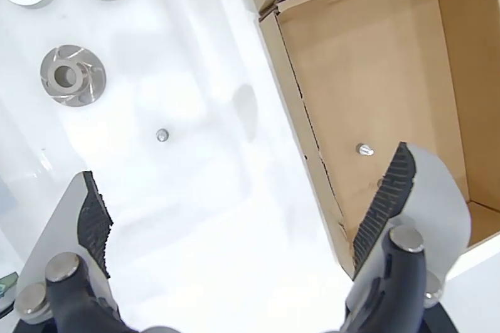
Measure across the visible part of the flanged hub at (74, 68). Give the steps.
Actual size ≈ 5.4 cm
Edges: (63, 104), (82, 47)
Size in pixels = √((82 − 63)² + (104 − 47)²) = 60 px
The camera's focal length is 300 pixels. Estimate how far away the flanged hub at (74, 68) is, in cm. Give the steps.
Distance from the camera = focal length × actual size / size in pixels = 300 × 5.4 / 60 = 27.0 cm
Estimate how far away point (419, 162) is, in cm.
9.7
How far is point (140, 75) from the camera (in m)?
0.295
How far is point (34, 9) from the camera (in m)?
0.266
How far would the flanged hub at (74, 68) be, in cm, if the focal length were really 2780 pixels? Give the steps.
Distance from the camera = focal length × actual size / size in pixels = 2780 × 5.4 / 60 = 250.2 cm
